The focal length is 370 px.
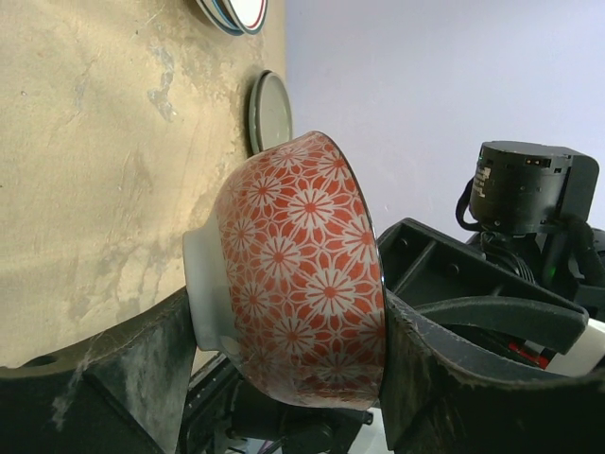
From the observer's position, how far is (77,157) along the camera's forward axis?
0.719 feet

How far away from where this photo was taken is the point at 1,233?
17.7cm

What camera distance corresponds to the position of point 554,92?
569mm

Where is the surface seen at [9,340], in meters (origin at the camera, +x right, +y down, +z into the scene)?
(-0.149, 0.055, 0.182)

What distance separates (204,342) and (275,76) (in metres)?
0.447

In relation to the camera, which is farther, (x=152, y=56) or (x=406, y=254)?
(x=152, y=56)

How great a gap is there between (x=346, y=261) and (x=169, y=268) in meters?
0.244

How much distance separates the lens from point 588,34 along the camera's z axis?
1.819 ft

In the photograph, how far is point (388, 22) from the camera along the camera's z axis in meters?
0.612

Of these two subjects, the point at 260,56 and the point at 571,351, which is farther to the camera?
the point at 260,56

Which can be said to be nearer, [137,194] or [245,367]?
[245,367]

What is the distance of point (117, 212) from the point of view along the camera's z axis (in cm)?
25.2

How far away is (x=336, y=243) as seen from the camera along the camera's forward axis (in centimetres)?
10.7

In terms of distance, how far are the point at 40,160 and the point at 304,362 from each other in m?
0.183

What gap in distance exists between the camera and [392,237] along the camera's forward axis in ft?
0.685

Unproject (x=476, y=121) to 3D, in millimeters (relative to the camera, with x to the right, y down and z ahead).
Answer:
(277, -177, 597)

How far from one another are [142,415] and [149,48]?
280 millimetres

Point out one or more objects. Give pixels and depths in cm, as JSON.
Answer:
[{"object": "bowl", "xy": [303, 265], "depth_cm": 10.7}, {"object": "grey plate", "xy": [269, 109], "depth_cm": 50.0}]
